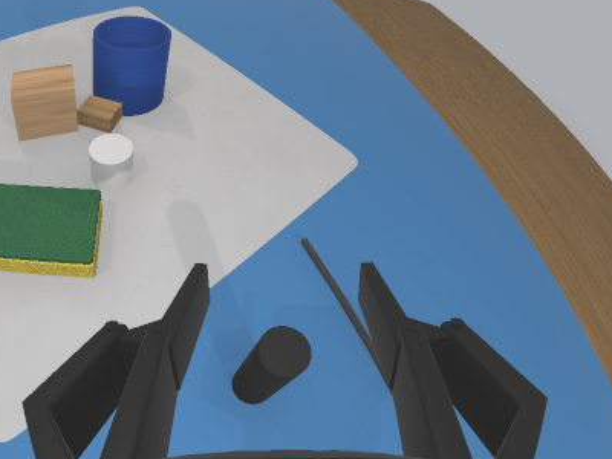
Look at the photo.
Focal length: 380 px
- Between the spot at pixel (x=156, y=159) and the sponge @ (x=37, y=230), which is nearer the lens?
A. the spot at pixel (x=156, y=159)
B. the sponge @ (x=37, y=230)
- B.
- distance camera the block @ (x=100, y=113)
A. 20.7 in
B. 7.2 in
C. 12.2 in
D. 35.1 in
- C.
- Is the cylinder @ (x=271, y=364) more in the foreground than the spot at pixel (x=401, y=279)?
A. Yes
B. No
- A.
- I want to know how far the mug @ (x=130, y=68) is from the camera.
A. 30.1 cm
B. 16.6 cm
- A.
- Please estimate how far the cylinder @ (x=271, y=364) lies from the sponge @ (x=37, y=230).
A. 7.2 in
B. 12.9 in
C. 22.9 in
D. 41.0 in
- A.
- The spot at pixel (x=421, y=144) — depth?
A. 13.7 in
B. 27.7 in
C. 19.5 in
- C.
